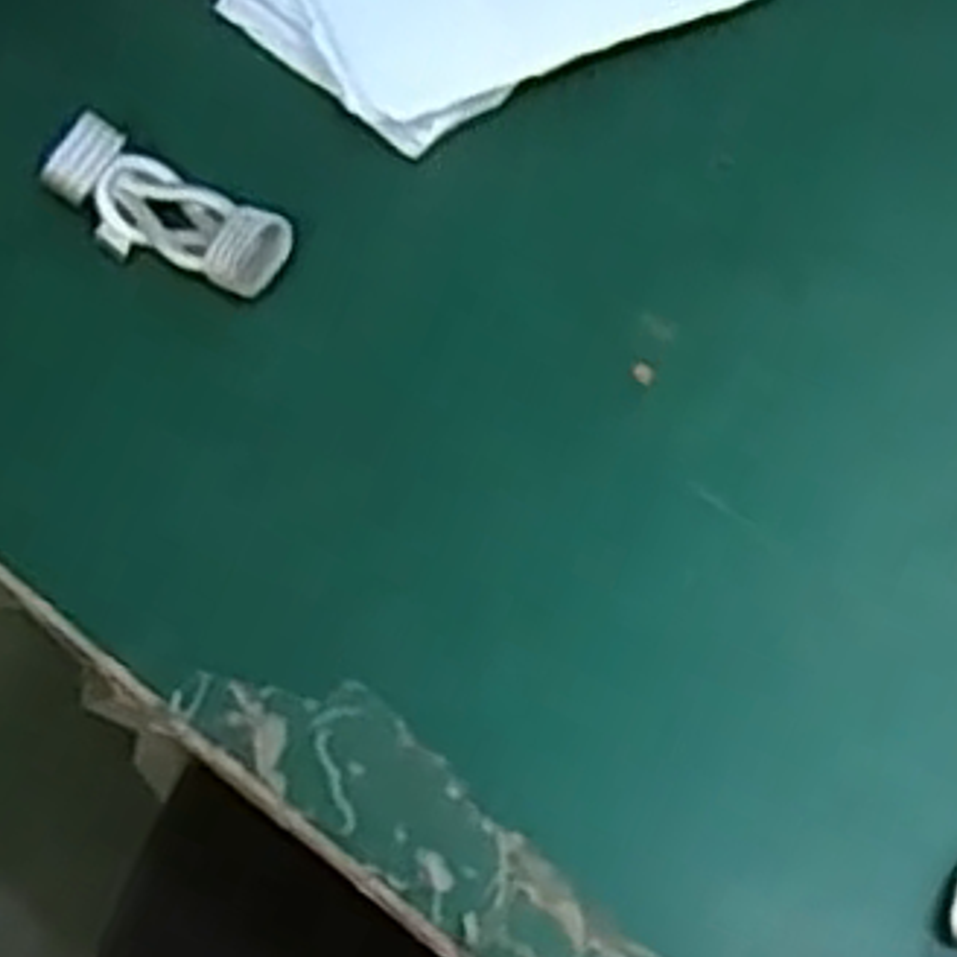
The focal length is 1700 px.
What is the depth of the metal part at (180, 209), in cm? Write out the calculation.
Edge pixels: (48, 153), (279, 279)
Physical span ≈ 4.7 cm
Apparent span = sqrt((279 - 48)^2 + (279 - 153)^2) = 263 px
Distance = focal length * physical span / apparent span = 1700 * 4.7 / 263 = 30.4 cm
